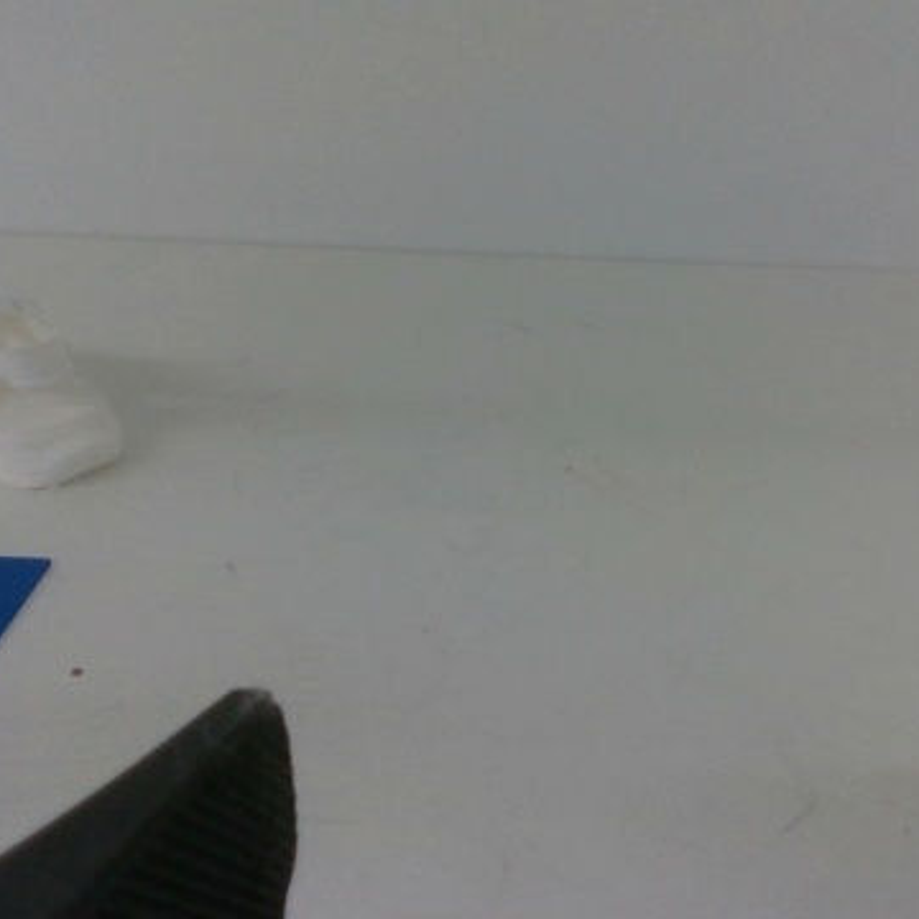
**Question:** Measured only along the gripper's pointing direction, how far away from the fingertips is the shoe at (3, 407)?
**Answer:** Approx. 31.6 centimeters.

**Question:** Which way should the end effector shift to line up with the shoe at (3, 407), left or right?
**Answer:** Left.

